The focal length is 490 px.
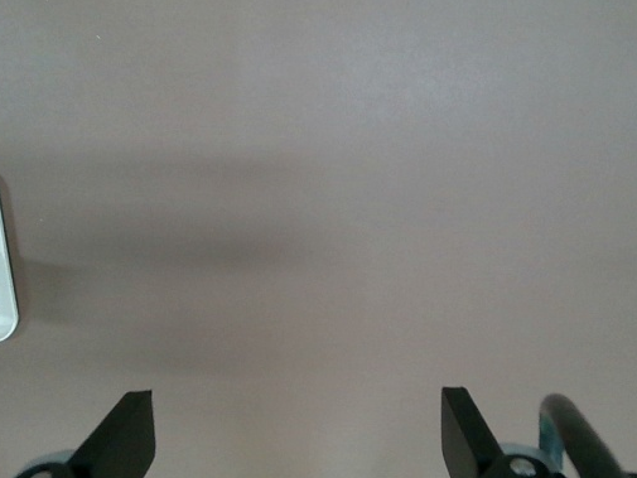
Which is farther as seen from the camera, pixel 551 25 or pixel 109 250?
pixel 109 250

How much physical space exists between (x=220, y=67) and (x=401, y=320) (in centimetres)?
37.0

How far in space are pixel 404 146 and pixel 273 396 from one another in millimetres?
357

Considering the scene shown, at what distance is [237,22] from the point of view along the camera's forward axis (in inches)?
20.59

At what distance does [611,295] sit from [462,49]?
356 mm

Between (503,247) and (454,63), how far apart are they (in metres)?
0.225

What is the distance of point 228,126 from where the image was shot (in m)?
0.552

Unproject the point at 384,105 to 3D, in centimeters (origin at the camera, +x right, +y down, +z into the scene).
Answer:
(7.4, -15.1, 54.4)

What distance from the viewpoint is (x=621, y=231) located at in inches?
22.80

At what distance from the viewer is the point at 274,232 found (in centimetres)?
58.3

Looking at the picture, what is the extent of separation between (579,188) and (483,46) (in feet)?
0.667

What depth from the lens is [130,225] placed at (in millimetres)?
583

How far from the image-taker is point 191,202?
1.886ft

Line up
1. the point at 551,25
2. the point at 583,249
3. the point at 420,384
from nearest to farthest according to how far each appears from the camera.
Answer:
the point at 551,25
the point at 583,249
the point at 420,384

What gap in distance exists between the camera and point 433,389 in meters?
0.636

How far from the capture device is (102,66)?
1.759 ft

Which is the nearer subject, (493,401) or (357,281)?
(357,281)

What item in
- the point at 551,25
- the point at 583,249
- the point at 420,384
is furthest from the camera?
the point at 420,384

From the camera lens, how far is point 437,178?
0.565 m

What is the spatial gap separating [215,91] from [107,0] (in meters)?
0.147

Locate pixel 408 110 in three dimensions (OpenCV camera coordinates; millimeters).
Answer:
(102, -146, 545)

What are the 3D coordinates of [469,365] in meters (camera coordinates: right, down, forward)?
(0.194, 0.162, 0.627)

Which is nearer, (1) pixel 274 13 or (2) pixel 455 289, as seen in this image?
(1) pixel 274 13
